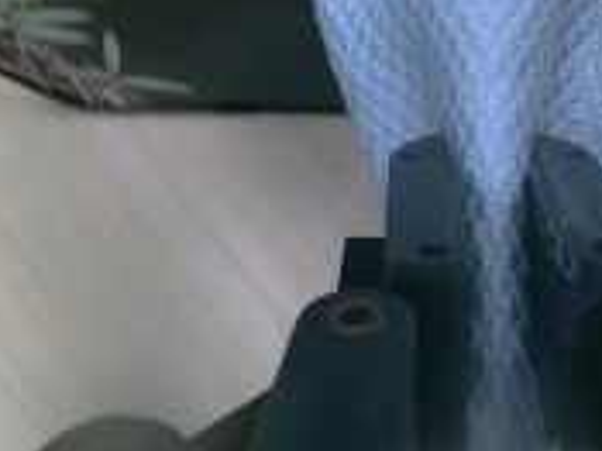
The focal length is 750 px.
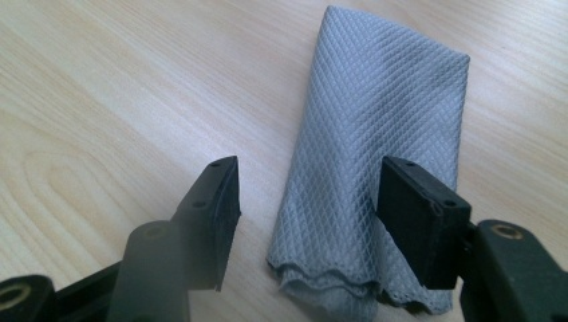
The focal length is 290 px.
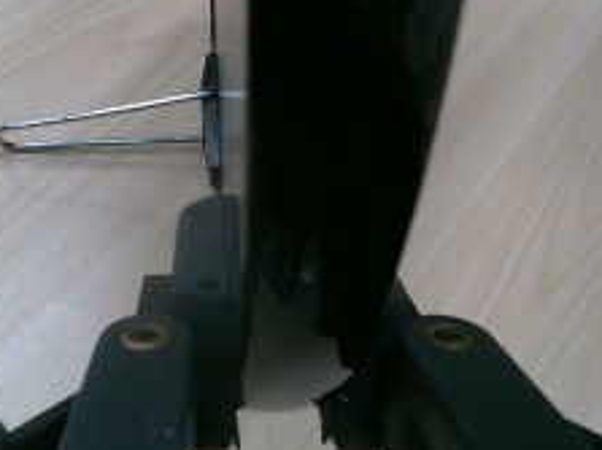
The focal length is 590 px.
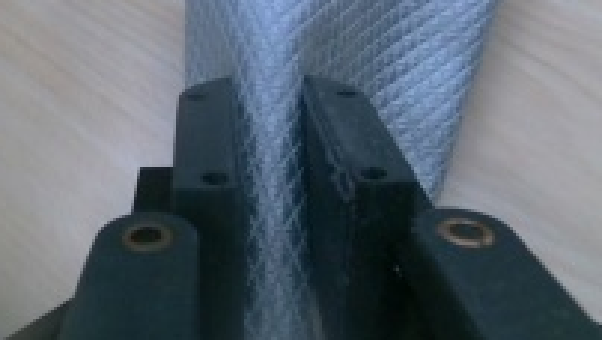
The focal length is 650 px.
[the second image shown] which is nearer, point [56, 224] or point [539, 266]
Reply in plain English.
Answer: The nearer one is point [539, 266].
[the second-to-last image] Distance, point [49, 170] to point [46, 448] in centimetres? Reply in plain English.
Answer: Estimated: 13.9 cm.
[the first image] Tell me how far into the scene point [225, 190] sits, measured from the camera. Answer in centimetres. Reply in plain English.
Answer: Point [225, 190] sits about 23.1 cm away.
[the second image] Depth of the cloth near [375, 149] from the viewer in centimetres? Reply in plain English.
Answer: Estimated at 11.7 cm.
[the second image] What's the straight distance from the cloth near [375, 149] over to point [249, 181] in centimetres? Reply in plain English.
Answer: That's roughly 5.4 cm.
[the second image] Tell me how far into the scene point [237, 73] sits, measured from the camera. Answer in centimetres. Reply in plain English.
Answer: About 15.0 cm.
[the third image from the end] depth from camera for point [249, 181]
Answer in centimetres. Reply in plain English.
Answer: Point [249, 181] sits about 12.5 cm away.
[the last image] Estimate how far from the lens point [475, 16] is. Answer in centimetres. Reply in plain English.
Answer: Roughly 12.4 cm from the viewpoint.
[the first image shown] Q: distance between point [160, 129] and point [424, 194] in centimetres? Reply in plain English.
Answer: Estimated: 16.8 cm.
